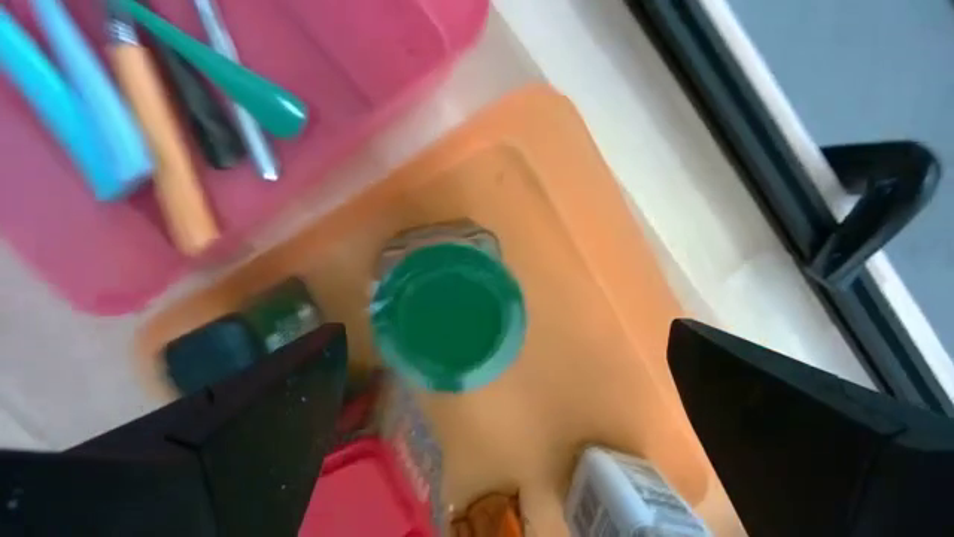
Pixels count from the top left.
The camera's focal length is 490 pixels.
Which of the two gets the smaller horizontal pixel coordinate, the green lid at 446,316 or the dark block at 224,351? The dark block
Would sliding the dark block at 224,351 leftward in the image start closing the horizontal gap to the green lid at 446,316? No
